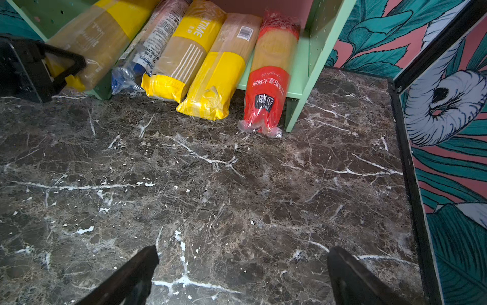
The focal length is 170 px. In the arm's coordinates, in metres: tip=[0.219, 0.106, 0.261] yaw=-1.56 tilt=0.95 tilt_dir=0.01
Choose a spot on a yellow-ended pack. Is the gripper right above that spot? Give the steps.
Yellow-ended pack: pixel (166, 85)
Where the gripper would land: (239, 254)
Offset right in the image ≈ -0.118 m
Offset up in the image ≈ 0.229 m
Image right, in the arm's axes = (cos(yaw), sin(yaw)) = (cos(-1.56), sin(-1.56)) = (0.011, -1.000)
Image up, in the arm's axes = (-sin(yaw), cos(yaw)) = (1.000, 0.011)
Move = offset right × image right + offset up × image up = -0.118 × (0.011, -1.000) + 0.229 × (1.000, 0.011) = (0.228, 0.121) m
Target = tip + move = (0.219, 0.106) + (0.228, 0.121) = (0.447, 0.227) m
Distance to move = √(0.228² + 0.121²) = 0.258 m
Lined up (within 0.02 m)? 0.258 ≥ 0.02, so no
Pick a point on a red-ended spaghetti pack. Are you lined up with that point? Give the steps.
Red-ended spaghetti pack: pixel (269, 77)
Where the gripper would land: (239, 254)
Offset right in the image ≈ 0.048 m
Offset up in the image ≈ 0.228 m
Image right, in the arm's axes = (cos(yaw), sin(yaw)) = (cos(-1.56), sin(-1.56)) = (0.011, -1.000)
Image up, in the arm's axes = (-sin(yaw), cos(yaw)) = (1.000, 0.011)
Move = offset right × image right + offset up × image up = 0.048 × (0.011, -1.000) + 0.228 × (1.000, 0.011) = (0.229, -0.045) m
Target = tip + move = (0.219, 0.106) + (0.229, -0.045) = (0.448, 0.061) m
Distance to move = √(0.229² + (-0.045)²) = 0.233 m
Lined up (within 0.02 m)? 0.233 ≥ 0.02, so no
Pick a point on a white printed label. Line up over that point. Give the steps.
White printed label: pixel (246, 32)
Where the gripper would land: (239, 254)
Offset right in the image ≈ 0.016 m
Offset up in the image ≈ 0.368 m
Image right, in the arm's axes = (cos(yaw), sin(yaw)) = (cos(-1.56), sin(-1.56)) = (0.011, -1.000)
Image up, in the arm's axes = (-sin(yaw), cos(yaw)) = (1.000, 0.011)
Move = offset right × image right + offset up × image up = 0.016 × (0.011, -1.000) + 0.368 × (1.000, 0.011) = (0.368, -0.012) m
Target = tip + move = (0.219, 0.106) + (0.368, -0.012) = (0.587, 0.094) m
Distance to move = √(0.368² + (-0.012)²) = 0.368 m
Lined up to begin with (within 0.02 m)? 0.368 ≥ 0.02, so no
